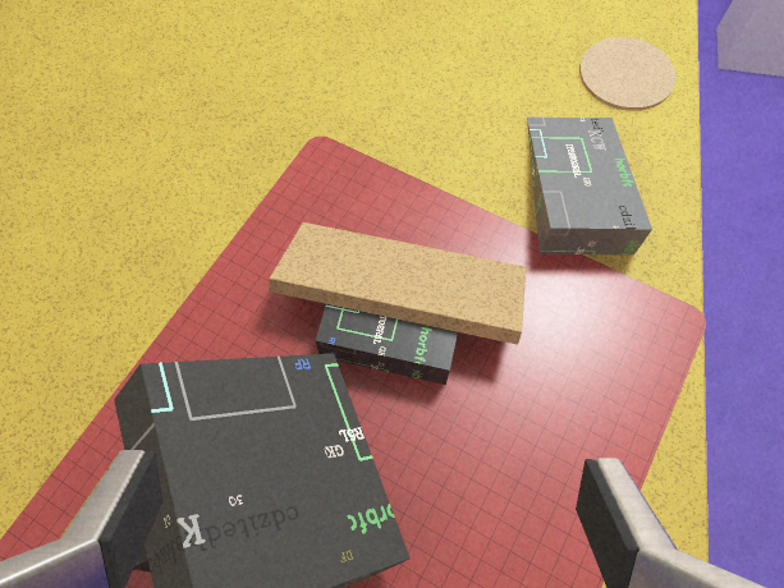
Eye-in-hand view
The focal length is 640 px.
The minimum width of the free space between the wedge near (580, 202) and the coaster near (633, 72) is 1.2 centimeters.
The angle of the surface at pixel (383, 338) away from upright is 90°.
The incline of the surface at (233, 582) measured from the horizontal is 39°.
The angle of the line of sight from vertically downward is 26°.
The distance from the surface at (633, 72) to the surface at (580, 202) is 17.8 centimeters.
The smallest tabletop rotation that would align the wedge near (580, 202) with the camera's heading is 0°.
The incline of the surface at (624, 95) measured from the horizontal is 0°.
